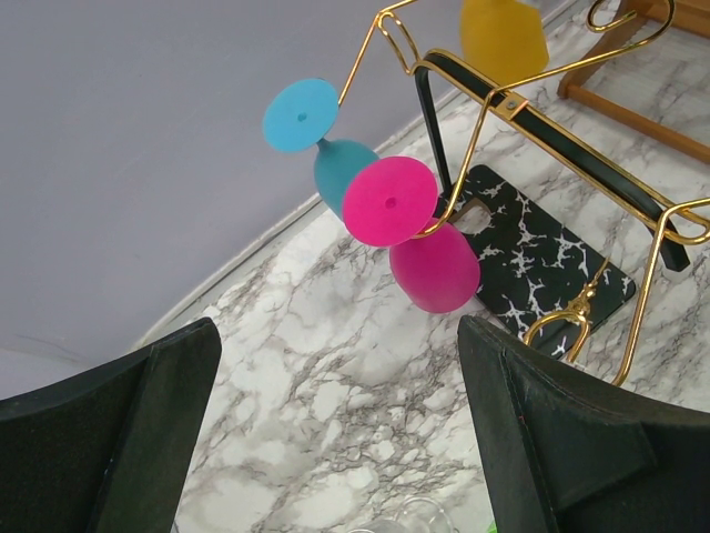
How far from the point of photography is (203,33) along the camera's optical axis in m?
0.46

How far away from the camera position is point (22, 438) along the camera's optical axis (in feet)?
0.20

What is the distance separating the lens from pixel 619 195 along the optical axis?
0.27m

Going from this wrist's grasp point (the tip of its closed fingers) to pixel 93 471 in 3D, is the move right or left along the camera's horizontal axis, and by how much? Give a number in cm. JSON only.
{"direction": "left", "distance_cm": 4.1}

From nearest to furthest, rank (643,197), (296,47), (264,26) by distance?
(643,197)
(264,26)
(296,47)

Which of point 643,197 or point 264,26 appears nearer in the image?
point 643,197

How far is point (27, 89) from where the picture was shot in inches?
16.14

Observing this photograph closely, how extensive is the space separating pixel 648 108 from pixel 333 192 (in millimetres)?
457

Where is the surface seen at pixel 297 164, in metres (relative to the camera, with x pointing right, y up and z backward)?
(-0.093, 0.163, -0.659)

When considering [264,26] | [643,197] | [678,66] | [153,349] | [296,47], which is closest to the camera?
[153,349]

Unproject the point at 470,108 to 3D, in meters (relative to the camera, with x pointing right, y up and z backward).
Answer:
(0.176, 0.258, -0.680)

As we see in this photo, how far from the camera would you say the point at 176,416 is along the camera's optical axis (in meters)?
0.11

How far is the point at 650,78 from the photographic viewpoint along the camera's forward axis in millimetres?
597

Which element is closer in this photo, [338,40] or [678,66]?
[338,40]

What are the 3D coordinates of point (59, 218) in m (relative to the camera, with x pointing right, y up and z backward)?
(-0.359, 0.065, -0.515)

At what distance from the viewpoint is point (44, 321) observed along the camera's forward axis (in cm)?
60.8

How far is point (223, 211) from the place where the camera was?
647 mm

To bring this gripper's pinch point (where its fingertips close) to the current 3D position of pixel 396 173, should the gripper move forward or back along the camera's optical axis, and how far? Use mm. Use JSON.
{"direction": "forward", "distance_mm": 178}

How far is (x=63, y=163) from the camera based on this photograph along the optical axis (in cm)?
47.5

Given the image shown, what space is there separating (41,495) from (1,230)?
559 millimetres

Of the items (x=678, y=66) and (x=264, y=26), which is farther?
(x=678, y=66)

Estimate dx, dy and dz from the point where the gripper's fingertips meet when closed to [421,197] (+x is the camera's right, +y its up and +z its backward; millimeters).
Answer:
(52, 72, -163)

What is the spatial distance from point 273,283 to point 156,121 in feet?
0.91

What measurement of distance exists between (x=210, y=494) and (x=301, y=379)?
0.19 m

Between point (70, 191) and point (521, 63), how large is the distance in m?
0.52

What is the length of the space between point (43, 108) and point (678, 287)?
2.303ft

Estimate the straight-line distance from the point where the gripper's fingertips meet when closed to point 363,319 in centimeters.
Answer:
45.5
